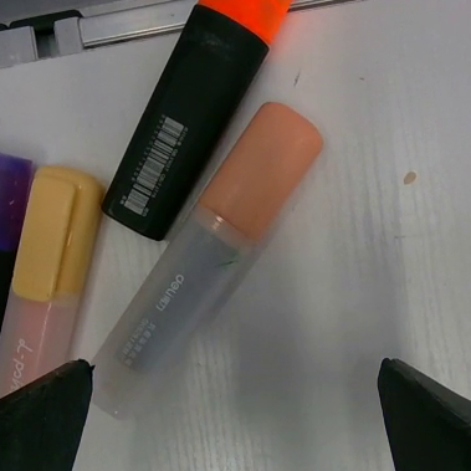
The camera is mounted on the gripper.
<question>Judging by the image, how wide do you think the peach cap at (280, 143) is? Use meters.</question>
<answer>0.023 meters</answer>
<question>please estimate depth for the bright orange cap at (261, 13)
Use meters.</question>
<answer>0.150 meters</answer>
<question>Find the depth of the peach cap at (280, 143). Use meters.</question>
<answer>0.150 meters</answer>
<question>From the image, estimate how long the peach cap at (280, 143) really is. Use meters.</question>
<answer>0.040 meters</answer>
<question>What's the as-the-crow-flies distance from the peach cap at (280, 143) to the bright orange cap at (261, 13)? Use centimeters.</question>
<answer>4.1 centimeters</answer>
